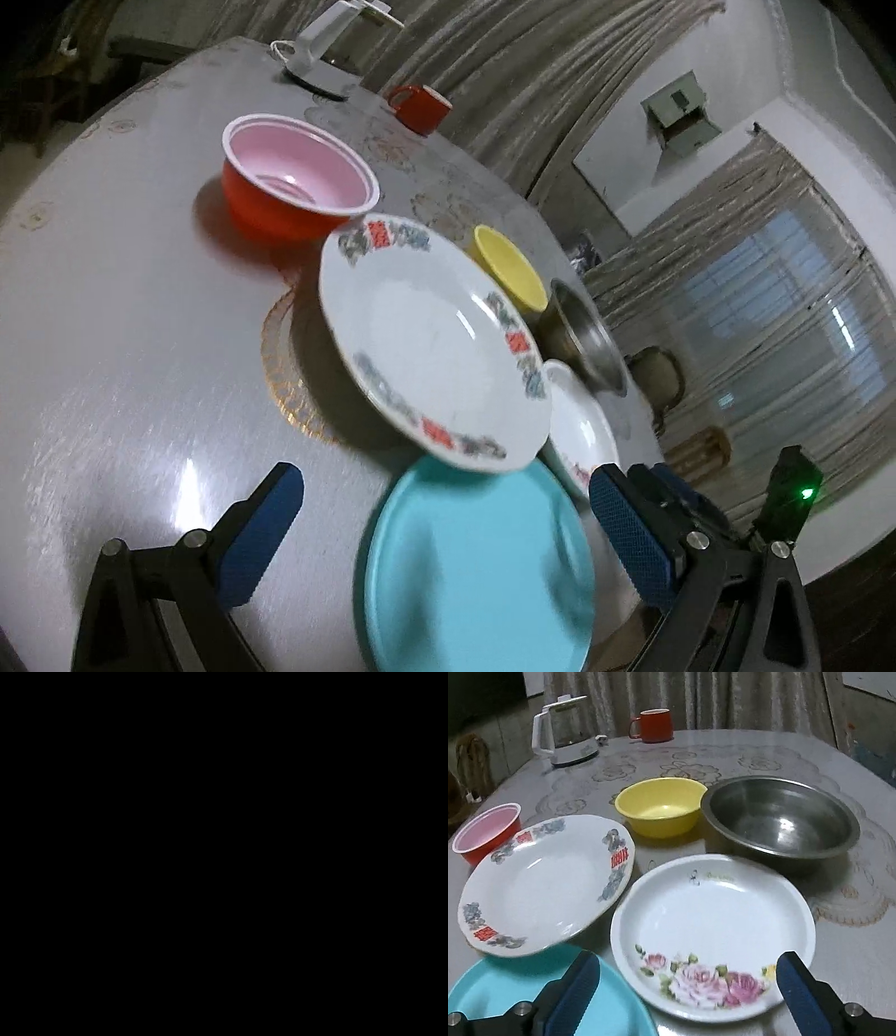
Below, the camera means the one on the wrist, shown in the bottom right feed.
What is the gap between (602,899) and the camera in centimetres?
21.3

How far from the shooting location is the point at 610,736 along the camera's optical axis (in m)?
1.85

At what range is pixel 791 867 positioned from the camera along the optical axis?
23.5cm

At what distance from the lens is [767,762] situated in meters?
0.57

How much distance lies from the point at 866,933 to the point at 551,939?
0.899 ft

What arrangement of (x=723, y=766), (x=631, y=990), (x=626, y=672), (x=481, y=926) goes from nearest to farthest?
(x=631, y=990) < (x=481, y=926) < (x=723, y=766) < (x=626, y=672)

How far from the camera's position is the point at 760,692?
165.8 cm

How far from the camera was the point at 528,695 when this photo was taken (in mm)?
1641

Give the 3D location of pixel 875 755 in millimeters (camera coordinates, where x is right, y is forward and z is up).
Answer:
(1856, 1835, 979)

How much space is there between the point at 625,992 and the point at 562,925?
87 millimetres

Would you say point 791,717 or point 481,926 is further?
point 791,717

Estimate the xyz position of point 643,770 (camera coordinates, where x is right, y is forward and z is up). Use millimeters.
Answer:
(-62, 558, 180)

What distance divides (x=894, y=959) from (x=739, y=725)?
200.7cm

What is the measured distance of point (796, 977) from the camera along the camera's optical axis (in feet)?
0.28

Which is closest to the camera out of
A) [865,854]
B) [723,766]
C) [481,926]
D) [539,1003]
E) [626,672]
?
[539,1003]

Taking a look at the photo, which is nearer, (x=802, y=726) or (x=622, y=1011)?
(x=622, y=1011)

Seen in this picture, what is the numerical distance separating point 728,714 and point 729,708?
4.9cm

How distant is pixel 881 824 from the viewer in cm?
34.5

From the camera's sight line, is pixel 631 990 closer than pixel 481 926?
Yes

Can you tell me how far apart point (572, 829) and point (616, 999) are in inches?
8.45

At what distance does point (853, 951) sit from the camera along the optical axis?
7.03 inches

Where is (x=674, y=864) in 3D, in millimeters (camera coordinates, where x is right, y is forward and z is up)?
(2, 243, -9)

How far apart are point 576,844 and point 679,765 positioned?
344 millimetres
